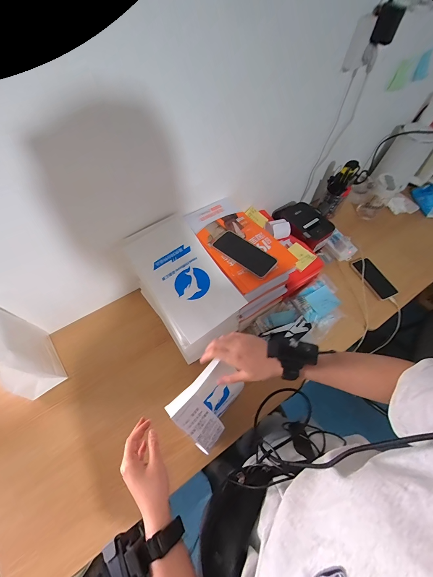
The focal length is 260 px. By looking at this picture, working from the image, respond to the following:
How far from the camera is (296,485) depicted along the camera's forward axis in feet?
1.159

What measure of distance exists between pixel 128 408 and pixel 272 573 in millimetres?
472

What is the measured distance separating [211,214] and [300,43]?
0.539 meters

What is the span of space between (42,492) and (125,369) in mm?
283

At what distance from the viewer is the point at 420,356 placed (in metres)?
1.344

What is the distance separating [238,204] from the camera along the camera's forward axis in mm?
863

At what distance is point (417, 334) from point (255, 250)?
1.170 meters

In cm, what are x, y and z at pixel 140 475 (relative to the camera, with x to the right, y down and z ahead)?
(-11.4, 27.9, 38.8)

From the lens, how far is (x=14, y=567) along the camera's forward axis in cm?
48.4

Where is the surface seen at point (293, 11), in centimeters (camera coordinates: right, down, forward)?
(20.3, -73.3, 70.3)

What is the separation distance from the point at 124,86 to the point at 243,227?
35.26 inches

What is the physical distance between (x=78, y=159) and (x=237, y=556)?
2.362 feet

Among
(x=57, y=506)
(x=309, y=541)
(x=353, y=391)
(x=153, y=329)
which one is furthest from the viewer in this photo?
(x=153, y=329)

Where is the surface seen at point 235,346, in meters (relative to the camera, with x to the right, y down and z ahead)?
(0.033, 0.103, 0.456)

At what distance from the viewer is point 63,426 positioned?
599 mm

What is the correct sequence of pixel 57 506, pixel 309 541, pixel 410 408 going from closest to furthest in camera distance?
pixel 309 541 < pixel 410 408 < pixel 57 506

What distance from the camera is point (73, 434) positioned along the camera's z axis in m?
0.597

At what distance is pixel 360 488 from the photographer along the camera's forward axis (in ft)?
0.823

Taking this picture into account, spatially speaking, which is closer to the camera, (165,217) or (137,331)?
(165,217)

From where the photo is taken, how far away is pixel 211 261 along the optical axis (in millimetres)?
613

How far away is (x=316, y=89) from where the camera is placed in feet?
2.526

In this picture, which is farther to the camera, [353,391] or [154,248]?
[154,248]
